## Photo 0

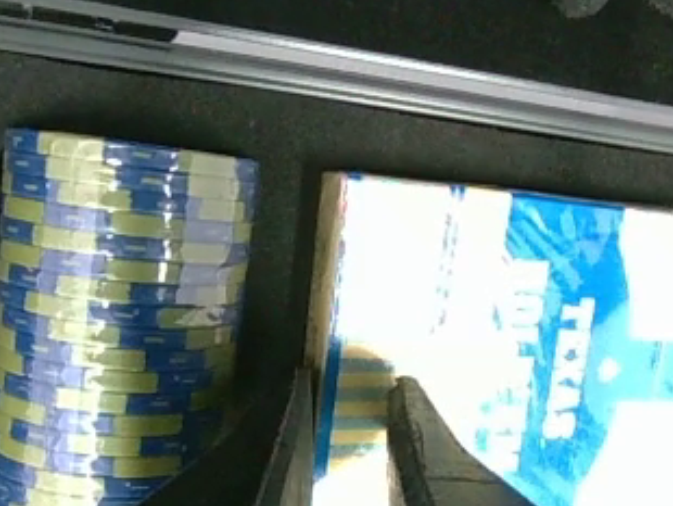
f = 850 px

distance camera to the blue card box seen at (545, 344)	6 in.
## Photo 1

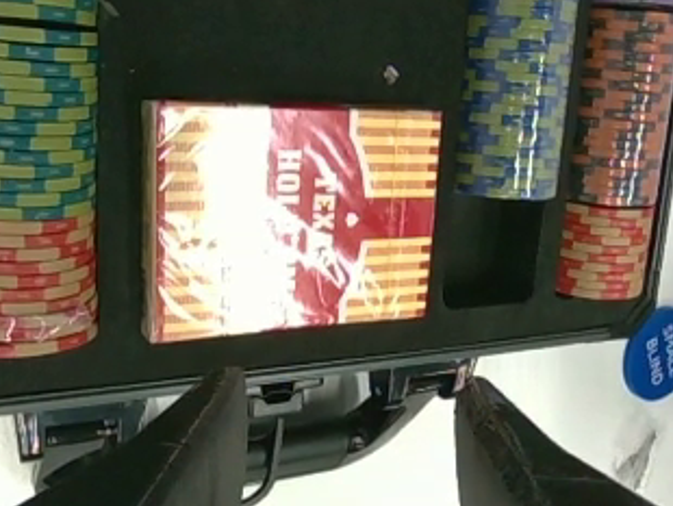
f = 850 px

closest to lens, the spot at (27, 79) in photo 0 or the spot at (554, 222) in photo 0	The spot at (27, 79) in photo 0.
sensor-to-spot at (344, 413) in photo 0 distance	6 in.
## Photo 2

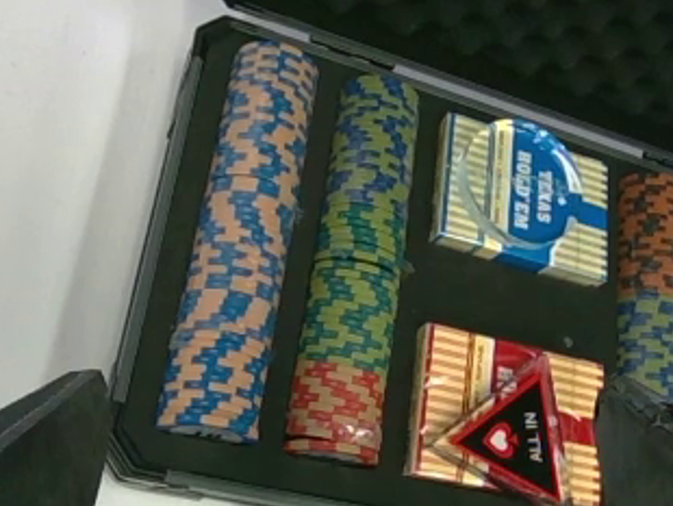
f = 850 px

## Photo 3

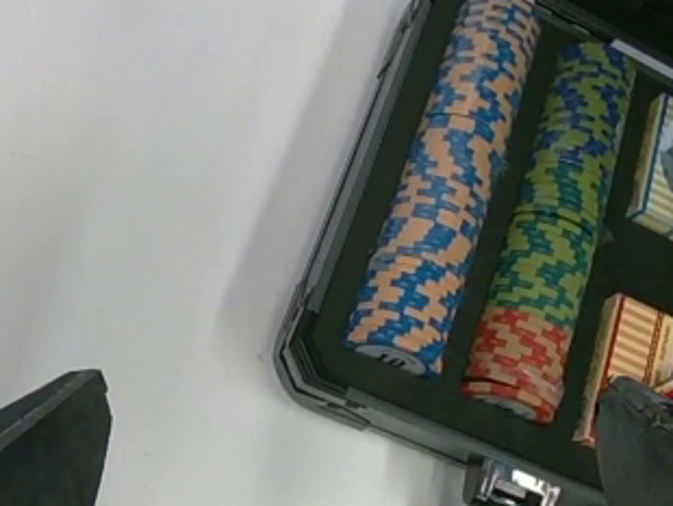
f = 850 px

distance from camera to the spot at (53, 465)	5 in.
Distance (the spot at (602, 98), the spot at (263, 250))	6 in.
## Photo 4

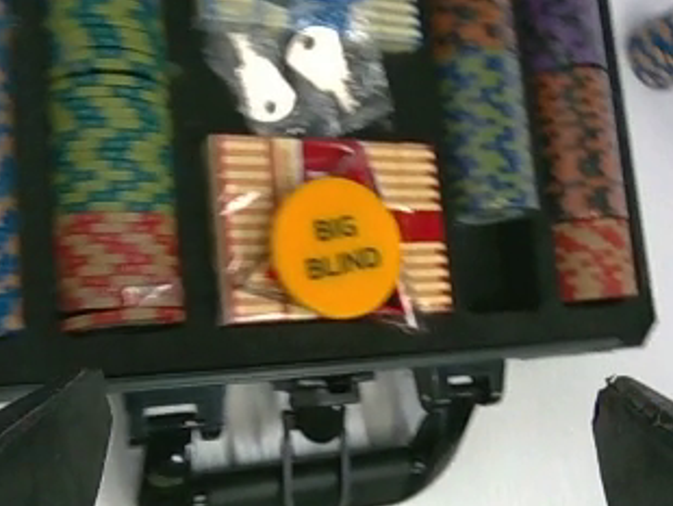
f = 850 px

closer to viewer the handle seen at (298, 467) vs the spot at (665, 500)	The spot at (665, 500).
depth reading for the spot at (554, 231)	14 in.
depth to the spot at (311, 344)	12 in.
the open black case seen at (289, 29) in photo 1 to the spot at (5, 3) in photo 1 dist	3 in.
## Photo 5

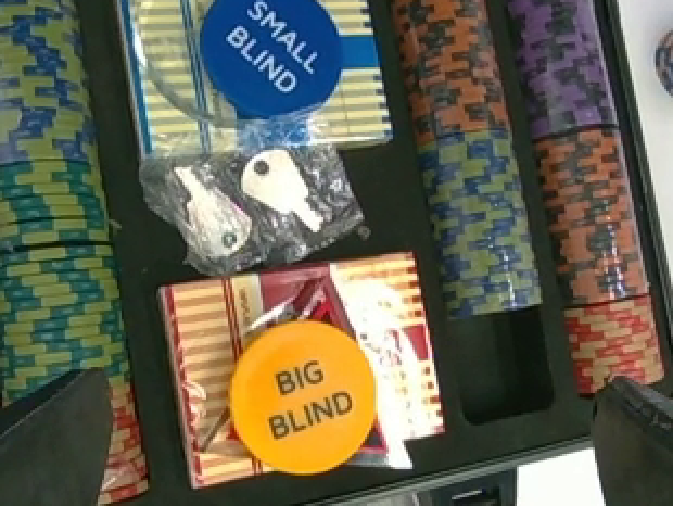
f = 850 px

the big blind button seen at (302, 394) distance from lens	11 in.
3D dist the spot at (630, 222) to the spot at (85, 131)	8 in.
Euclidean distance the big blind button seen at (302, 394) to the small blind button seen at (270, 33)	5 in.
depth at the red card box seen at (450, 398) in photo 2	14 in.
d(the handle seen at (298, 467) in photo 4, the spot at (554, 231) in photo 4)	6 in.
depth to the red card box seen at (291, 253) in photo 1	10 in.
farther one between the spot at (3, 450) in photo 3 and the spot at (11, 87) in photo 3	The spot at (11, 87) in photo 3.
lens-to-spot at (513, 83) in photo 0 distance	6 in.
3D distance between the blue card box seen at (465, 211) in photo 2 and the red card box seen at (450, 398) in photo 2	3 in.
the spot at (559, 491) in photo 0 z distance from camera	6 in.
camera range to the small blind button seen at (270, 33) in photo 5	11 in.
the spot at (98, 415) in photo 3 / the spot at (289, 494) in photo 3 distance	9 in.
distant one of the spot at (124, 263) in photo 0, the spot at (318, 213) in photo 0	The spot at (318, 213) in photo 0.
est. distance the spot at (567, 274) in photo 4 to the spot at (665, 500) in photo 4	10 in.
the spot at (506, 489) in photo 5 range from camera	12 in.
